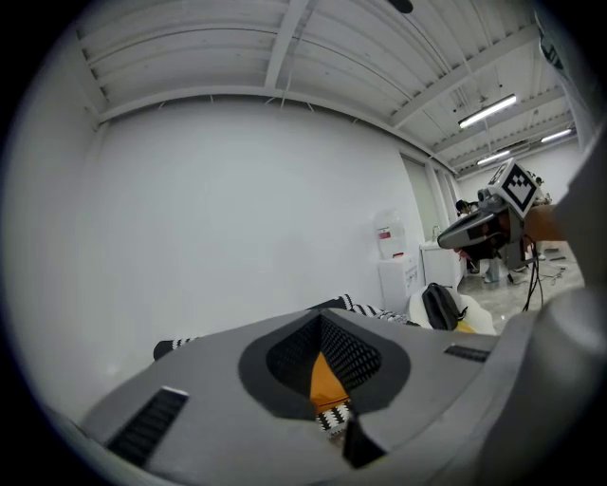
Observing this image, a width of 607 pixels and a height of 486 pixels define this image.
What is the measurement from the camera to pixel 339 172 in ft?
4.323

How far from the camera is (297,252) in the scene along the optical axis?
3.468 ft

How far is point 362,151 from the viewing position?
1.526 meters

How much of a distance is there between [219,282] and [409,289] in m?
1.481

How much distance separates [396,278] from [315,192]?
103.7 centimetres

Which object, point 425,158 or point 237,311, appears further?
point 425,158

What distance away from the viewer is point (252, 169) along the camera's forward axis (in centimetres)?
100.9

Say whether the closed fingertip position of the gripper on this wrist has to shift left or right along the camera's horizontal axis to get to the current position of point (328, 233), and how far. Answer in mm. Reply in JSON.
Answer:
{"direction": "right", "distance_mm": 162}

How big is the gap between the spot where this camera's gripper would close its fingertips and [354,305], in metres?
1.137

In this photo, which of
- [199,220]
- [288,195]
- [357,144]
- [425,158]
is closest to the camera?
[199,220]

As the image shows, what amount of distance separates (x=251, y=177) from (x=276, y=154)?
1.056 feet

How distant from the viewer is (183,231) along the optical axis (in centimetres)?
77.3

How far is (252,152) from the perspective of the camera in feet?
3.357

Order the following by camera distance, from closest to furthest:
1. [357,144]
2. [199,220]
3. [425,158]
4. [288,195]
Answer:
[199,220] < [288,195] < [357,144] < [425,158]

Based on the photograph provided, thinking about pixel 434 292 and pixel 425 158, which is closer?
pixel 434 292

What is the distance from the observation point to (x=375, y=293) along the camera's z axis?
128.4 centimetres

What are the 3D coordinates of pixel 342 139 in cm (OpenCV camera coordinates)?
(40.1, -117.7, 143.0)

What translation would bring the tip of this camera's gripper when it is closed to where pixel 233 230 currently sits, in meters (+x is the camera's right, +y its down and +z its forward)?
(-0.514, -0.124, 0.797)

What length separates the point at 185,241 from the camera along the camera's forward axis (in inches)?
30.33

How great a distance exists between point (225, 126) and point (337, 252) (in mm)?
1491

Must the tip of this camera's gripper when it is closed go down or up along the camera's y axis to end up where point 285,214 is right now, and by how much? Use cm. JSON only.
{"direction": "up", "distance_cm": 25.4}

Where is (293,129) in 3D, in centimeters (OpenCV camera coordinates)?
(-14.5, -109.6, 120.0)

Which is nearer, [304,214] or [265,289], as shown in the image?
[265,289]

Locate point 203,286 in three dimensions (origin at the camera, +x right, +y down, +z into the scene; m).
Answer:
(-0.678, 0.296, 0.781)

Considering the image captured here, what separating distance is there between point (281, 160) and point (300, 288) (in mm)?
1044

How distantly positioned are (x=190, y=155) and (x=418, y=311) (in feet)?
6.986

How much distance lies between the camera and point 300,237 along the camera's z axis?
1.079 m
